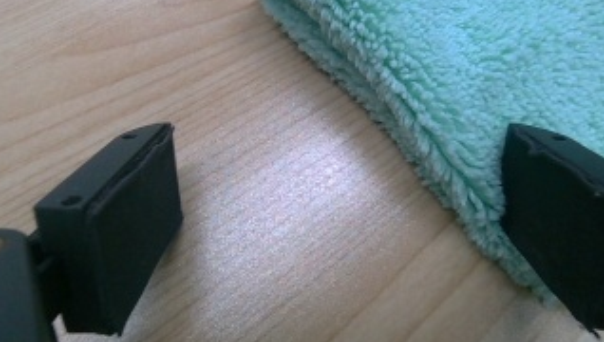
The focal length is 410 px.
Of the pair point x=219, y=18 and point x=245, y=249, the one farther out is point x=219, y=18.
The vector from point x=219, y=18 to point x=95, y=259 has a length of 8.7 cm.
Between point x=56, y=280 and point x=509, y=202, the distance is 8.3 cm.
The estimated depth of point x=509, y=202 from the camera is 8.3 cm.
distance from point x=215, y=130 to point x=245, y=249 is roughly 3.3 cm
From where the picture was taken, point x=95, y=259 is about 6.3 cm away.
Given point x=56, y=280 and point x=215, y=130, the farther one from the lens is point x=215, y=130.
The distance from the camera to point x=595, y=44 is 9.7 cm.
